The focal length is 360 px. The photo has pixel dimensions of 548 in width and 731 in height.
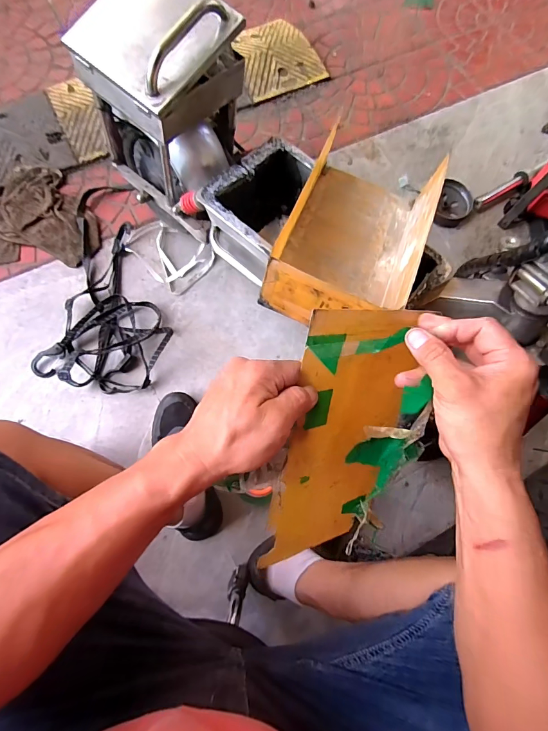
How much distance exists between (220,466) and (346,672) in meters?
0.29

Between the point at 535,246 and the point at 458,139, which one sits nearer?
the point at 535,246

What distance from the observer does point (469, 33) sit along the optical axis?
1.16m

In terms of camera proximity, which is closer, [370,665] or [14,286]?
[370,665]

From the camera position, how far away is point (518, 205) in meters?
0.89

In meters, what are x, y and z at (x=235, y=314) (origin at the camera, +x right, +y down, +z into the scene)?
(-0.090, -0.116, 0.837)

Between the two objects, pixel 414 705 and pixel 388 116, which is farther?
pixel 388 116

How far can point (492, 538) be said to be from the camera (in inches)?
10.78

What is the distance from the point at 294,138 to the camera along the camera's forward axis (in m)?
0.97

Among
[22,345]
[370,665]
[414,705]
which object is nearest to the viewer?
[414,705]

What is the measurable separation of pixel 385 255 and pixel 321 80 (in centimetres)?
79.4

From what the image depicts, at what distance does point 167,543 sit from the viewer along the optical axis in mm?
713

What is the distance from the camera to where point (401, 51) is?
1119mm

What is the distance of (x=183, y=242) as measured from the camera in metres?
0.86

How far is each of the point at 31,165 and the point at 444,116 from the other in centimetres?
110.7

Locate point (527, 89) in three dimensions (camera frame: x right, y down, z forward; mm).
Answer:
(740, -802, 1063)

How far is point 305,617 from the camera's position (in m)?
0.65

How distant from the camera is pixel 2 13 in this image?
117.9 centimetres

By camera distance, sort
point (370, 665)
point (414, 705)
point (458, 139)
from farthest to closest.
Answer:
point (458, 139), point (370, 665), point (414, 705)

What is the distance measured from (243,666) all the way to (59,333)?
0.72 m

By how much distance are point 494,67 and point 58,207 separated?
4.287 ft

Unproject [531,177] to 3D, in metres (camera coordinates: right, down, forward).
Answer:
(0.668, -0.484, 0.941)

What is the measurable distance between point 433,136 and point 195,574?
1233 mm
